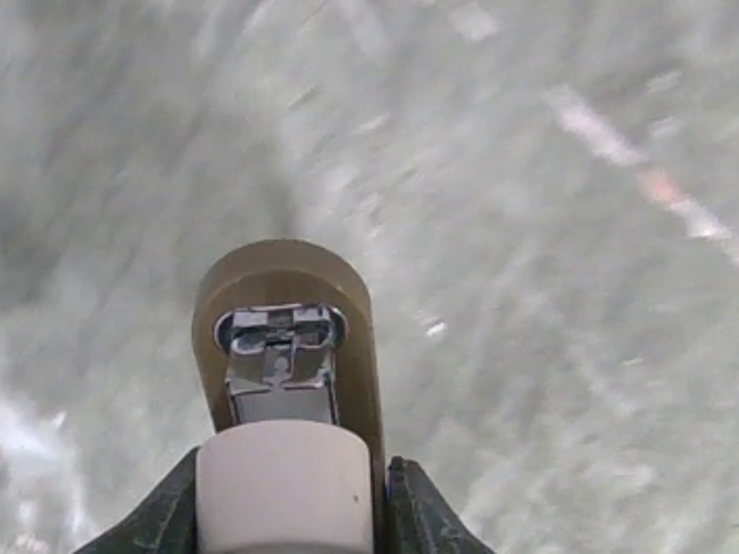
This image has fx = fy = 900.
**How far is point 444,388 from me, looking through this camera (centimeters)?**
19.2 centimeters

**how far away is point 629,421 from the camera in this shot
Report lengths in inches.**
8.2 inches

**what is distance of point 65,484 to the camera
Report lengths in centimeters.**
18.0 centimeters

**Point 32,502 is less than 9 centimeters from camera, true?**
no

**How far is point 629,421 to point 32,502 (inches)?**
5.3 inches

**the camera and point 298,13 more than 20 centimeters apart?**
no

